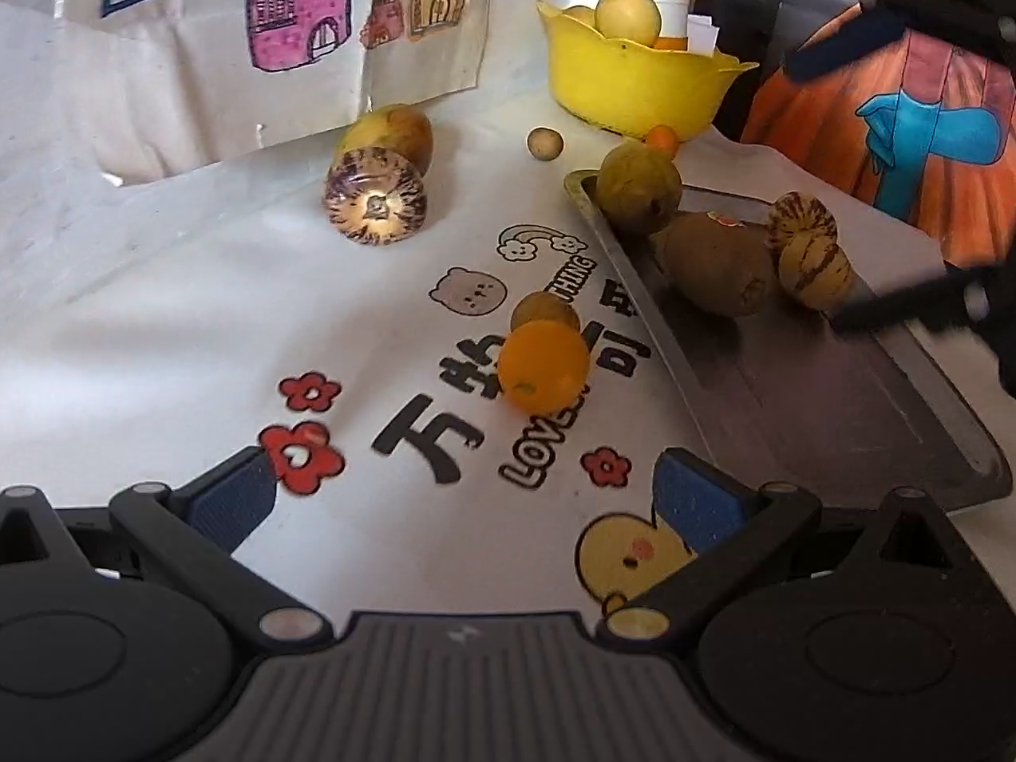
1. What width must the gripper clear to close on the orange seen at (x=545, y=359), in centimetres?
3.4
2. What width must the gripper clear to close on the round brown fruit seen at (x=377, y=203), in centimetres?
4.7
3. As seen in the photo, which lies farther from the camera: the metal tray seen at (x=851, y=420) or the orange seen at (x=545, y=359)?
metal tray
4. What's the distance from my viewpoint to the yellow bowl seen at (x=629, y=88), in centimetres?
47.1
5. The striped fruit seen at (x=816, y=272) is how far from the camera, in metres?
0.297
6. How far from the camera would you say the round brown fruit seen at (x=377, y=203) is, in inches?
10.9
